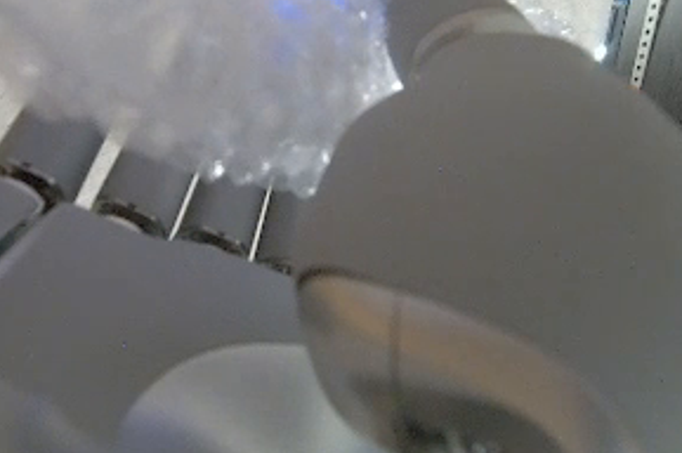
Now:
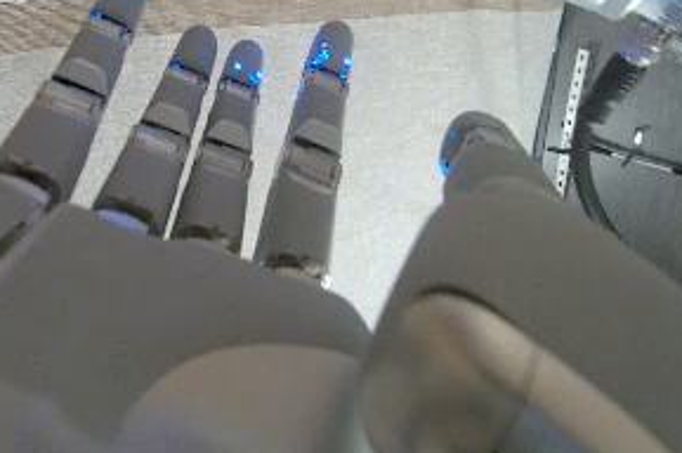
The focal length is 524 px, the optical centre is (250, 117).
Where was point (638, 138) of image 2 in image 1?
out of view
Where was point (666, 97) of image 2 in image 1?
out of view
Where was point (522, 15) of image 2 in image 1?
out of view
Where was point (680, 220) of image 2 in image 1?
out of view
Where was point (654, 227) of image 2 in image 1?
out of view
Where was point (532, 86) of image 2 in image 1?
out of view
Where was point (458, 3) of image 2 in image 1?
out of view
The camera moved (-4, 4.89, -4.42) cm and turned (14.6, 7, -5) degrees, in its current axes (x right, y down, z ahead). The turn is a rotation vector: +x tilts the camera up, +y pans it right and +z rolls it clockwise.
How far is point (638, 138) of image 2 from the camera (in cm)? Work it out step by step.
Same point in image 1: out of view, so can't triangulate
Estimated depth ~ 184.2 cm
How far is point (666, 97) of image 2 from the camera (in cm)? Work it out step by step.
Same point in image 1: out of view, so can't triangulate
Estimated depth ~ 173.9 cm
